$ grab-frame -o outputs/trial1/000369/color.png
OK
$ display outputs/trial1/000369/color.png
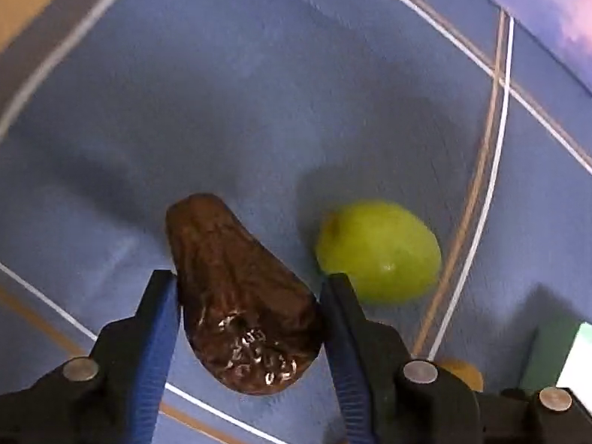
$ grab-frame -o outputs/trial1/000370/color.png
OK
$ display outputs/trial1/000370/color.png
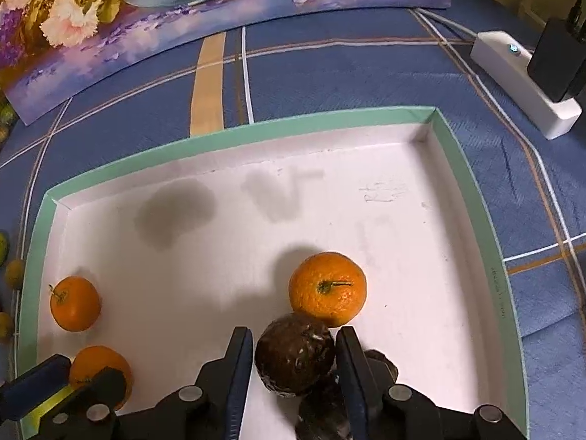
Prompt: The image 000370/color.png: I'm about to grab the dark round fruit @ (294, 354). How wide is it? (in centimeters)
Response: 3.3 cm.

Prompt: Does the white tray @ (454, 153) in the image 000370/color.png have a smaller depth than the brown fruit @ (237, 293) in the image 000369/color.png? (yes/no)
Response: No.

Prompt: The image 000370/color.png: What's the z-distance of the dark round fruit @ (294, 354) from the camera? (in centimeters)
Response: 10.4 cm.

